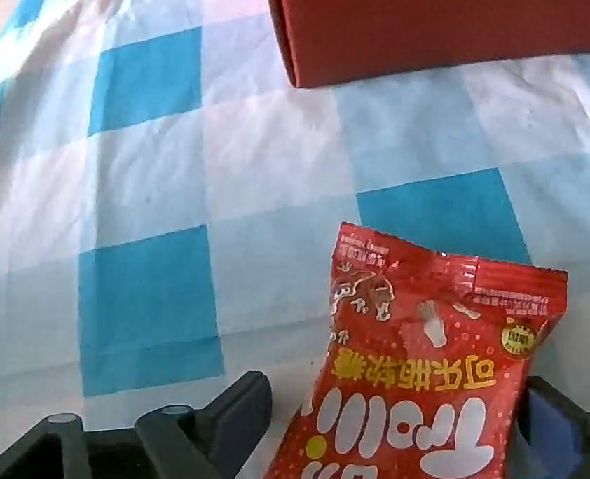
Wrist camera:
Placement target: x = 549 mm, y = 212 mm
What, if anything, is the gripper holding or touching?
The gripper appears to be holding a red Trolli packet between its dark fingers.

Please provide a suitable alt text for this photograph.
A red Trolli packet between dark gripper fingers above a blue and white checked cloth, with a reddish-brown boxlike object behind.

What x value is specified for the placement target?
The specified x value is 549 mm.

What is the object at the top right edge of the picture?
It is a plain reddish-brown object with straight edges that resembles a box, only partly in view.

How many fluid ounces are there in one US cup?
Eight fluid ounces.

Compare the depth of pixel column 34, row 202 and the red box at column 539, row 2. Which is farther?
pixel column 34, row 202

